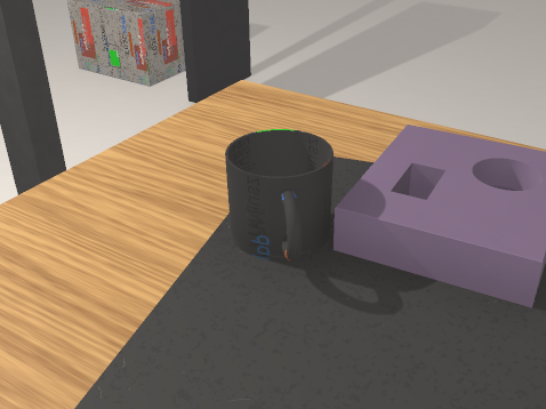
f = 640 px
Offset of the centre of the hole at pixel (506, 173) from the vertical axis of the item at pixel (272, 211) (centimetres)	17.8
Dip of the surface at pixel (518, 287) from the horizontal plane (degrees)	90
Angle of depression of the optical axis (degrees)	32
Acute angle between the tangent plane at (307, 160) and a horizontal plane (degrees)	89
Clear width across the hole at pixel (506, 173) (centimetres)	5.3
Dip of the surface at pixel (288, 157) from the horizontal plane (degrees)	89
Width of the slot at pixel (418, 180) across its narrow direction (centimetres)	2.8
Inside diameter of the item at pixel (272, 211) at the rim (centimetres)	7.4
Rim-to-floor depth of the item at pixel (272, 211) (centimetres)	6.6
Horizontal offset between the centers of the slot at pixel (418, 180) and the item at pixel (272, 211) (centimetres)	10.7
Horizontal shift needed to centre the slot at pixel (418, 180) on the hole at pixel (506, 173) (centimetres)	7.1
